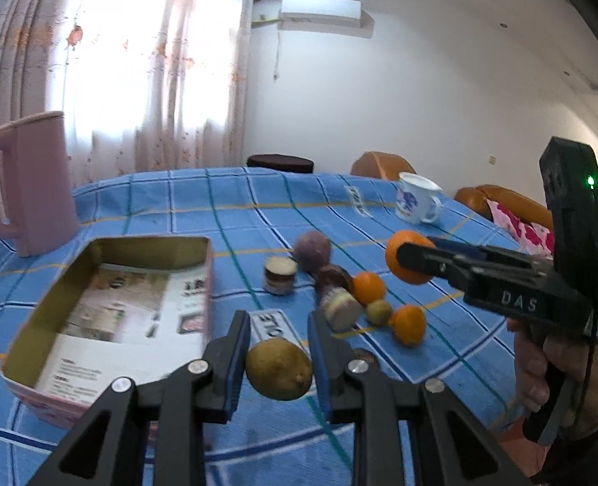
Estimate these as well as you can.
the spot at (470,146) vs the open pink tin at pixel (118,303) closest: The open pink tin at pixel (118,303)
the small greenish fruit at pixel (379,311) distance to camera: 23.0 cm
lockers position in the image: Not found
